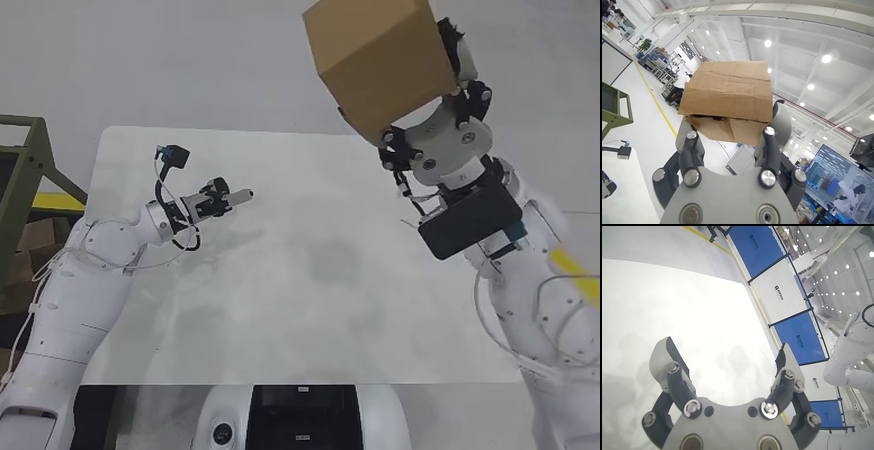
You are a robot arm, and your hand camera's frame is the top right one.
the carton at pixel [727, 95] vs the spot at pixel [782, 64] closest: carton at pixel [727, 95]
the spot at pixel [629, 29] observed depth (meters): 4.315
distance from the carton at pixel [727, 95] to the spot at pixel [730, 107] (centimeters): 1.1
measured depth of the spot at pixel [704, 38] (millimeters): 5762
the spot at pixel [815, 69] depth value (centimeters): 290.3
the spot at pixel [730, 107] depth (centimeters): 8.0
